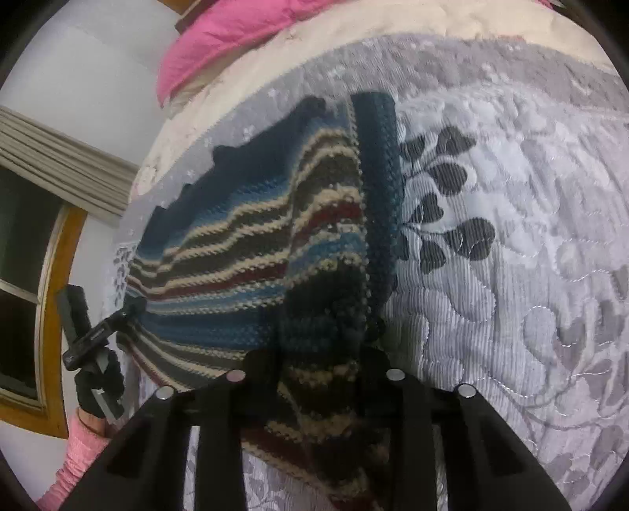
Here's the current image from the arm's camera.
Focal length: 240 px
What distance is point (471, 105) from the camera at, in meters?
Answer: 0.101 meters, roughly.
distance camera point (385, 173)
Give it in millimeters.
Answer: Around 117 millimeters.
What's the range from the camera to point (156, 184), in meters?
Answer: 0.493 meters.
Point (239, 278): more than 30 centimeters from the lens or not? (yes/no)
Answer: No
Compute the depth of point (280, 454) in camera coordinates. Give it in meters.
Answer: 0.108 meters, roughly.
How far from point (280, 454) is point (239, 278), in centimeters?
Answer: Close to 12.1 centimeters.
